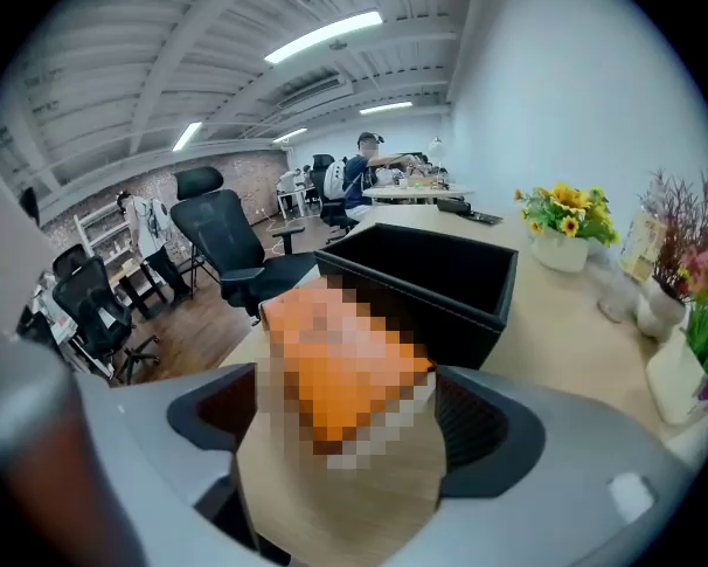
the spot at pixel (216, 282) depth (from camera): 2.18 m.
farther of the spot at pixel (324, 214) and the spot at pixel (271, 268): The spot at pixel (324, 214).
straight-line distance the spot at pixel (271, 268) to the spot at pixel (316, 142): 5.94 m.
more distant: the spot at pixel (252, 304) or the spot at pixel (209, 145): The spot at pixel (209, 145).
